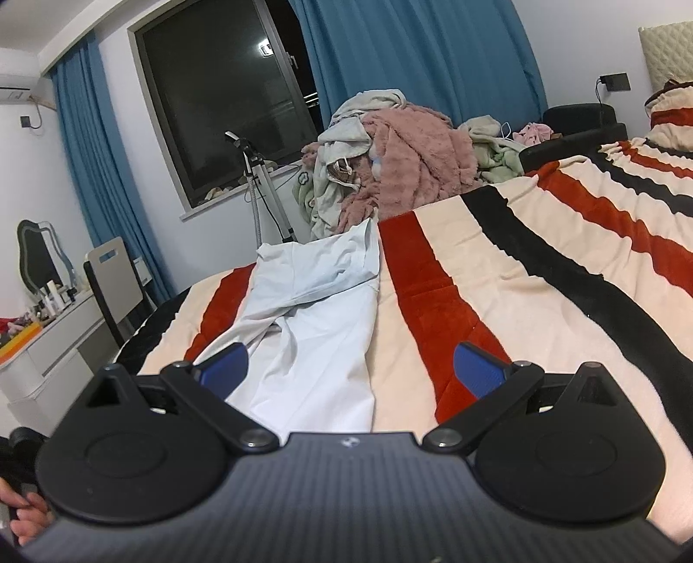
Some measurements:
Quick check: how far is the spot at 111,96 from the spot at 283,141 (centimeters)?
128.9
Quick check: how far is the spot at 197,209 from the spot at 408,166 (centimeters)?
130.7
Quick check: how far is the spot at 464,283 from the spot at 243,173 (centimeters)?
170.0
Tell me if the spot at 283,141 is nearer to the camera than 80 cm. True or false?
false
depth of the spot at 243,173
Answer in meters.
1.807
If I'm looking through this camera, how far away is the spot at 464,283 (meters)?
0.446
